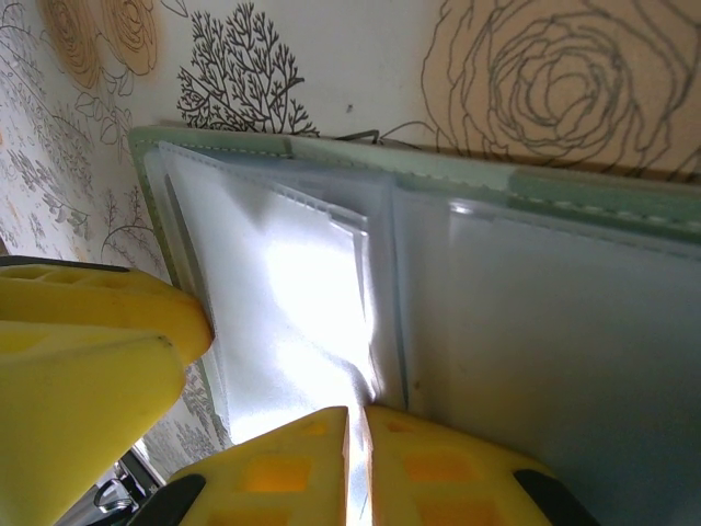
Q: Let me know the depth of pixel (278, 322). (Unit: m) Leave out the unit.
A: 0.104
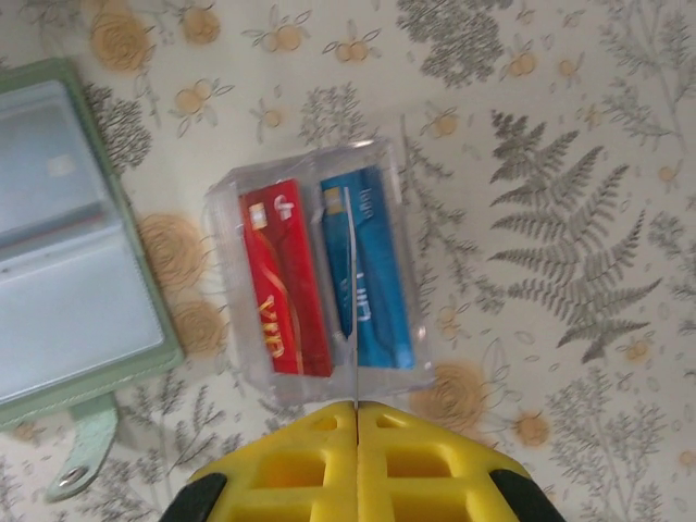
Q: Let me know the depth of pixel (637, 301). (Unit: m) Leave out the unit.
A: 0.254
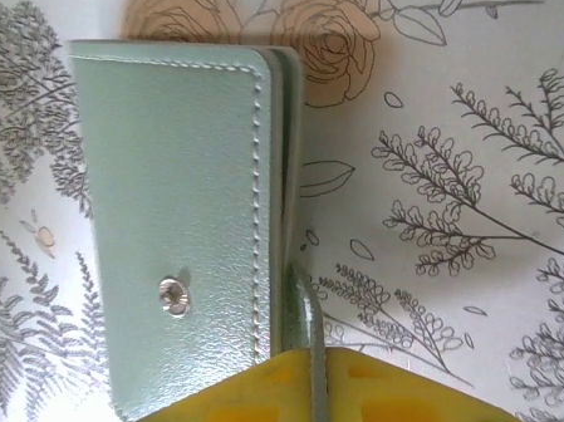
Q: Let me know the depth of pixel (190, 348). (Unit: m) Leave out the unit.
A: 0.133
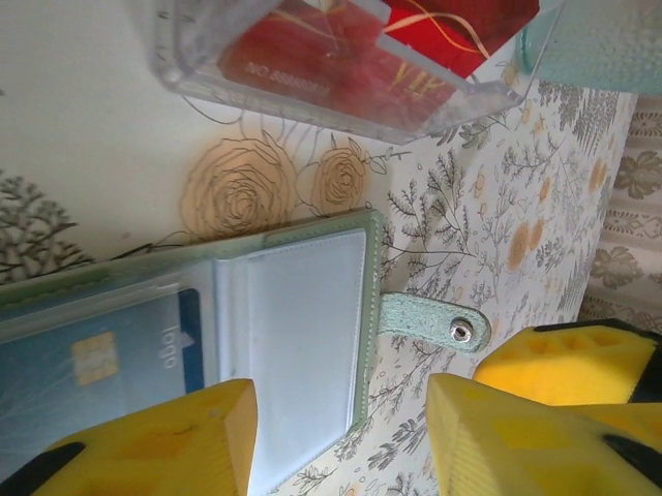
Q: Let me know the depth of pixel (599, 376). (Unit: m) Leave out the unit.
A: 0.140
